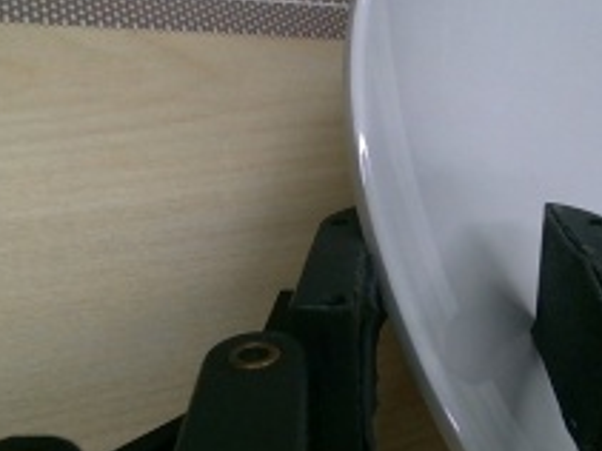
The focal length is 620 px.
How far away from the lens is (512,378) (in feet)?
0.304

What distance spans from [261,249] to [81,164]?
0.134 feet

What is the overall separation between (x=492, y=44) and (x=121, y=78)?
0.088 metres

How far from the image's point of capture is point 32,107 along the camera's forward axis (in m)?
0.141

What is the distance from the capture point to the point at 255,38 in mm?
167

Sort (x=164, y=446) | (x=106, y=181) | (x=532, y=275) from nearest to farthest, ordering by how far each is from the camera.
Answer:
(x=164, y=446)
(x=532, y=275)
(x=106, y=181)

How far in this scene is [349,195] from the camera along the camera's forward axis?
0.153 meters

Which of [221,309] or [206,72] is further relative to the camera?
[206,72]

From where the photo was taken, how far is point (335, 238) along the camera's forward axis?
3.67 inches

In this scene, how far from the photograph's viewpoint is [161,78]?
153mm

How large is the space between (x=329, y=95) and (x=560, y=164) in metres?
0.063

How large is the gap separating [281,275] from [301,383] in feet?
0.233

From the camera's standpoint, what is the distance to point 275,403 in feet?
0.209

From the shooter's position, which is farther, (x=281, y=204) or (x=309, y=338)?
(x=281, y=204)

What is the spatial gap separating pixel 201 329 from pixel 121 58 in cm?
6.8

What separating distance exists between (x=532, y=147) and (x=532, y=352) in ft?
0.206

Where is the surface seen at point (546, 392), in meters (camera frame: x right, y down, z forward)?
(0.039, 0.027, 0.094)

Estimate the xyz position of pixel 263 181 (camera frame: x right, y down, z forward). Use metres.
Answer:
(-0.008, -0.010, 0.148)

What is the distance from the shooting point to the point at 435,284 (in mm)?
98

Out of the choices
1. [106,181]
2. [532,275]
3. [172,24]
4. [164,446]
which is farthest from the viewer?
[172,24]

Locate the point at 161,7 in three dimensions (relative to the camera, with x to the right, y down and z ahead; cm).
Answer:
(-3.4, -5.5, 16.3)

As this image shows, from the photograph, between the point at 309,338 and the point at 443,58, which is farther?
the point at 443,58

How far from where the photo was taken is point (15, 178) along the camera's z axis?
0.132 meters
